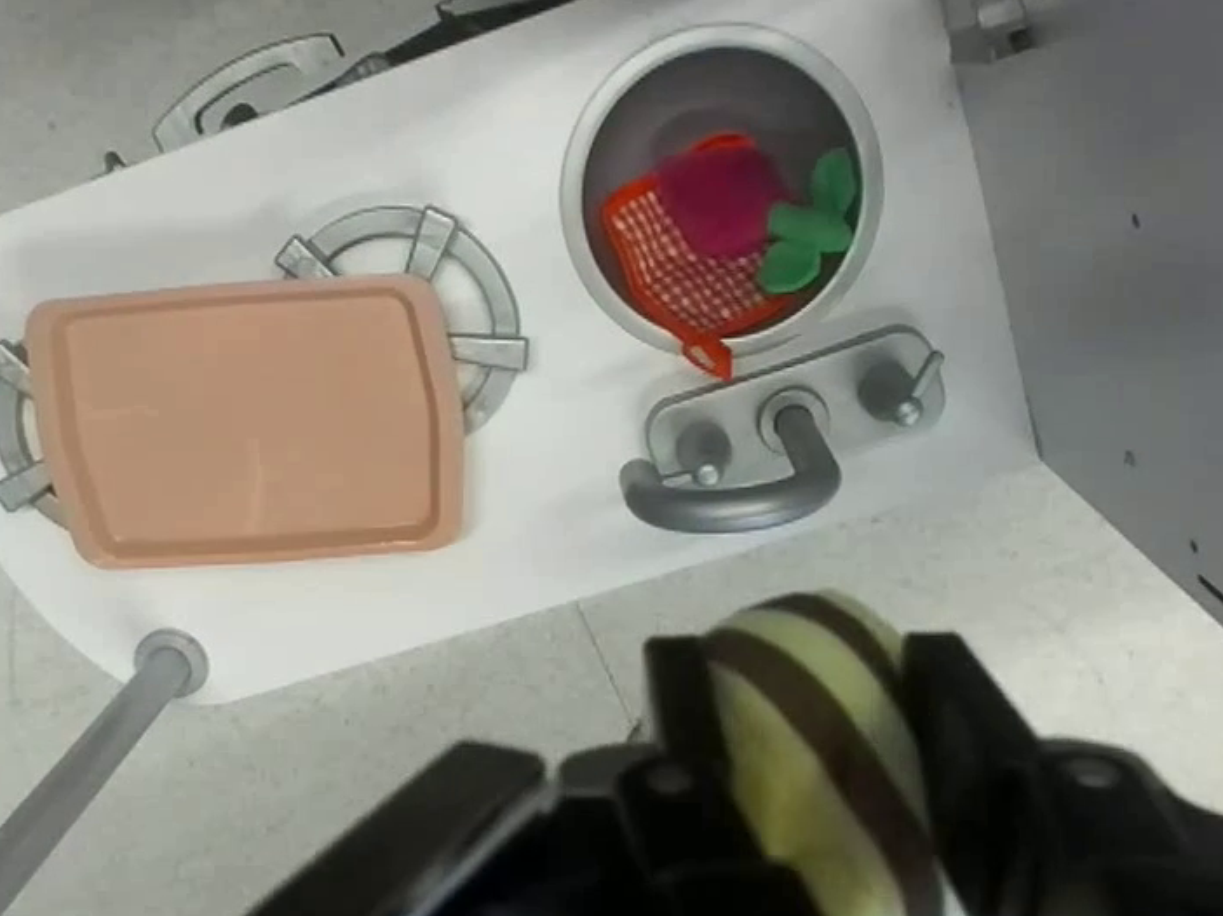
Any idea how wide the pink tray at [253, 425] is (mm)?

151 mm wide.

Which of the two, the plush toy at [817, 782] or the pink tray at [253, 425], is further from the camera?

The pink tray lies farther out.

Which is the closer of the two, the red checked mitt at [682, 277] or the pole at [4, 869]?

The pole.

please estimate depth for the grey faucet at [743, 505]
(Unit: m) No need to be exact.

The depth is 0.56 m.

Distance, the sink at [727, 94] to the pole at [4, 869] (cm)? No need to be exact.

Just about 51 cm.

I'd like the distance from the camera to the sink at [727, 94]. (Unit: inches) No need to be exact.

It's about 26 in away.

